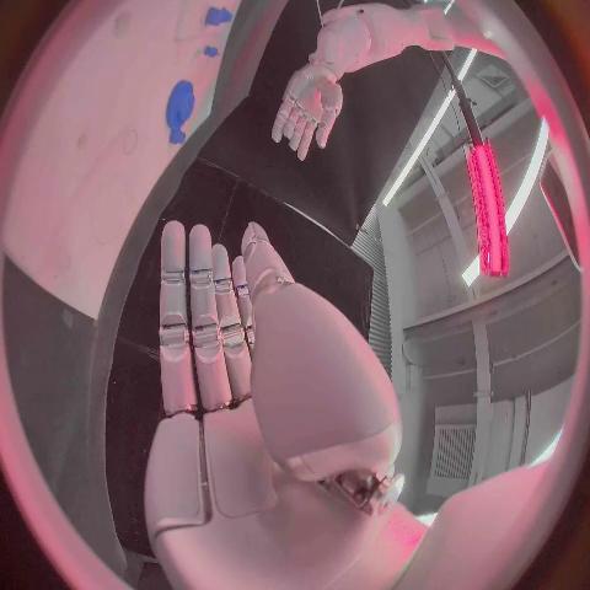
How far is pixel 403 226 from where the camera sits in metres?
2.250

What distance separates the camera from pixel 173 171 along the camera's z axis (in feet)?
0.786

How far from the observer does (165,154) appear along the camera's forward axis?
18.4cm

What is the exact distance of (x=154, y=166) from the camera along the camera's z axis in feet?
0.555

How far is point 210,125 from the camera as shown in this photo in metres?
0.317
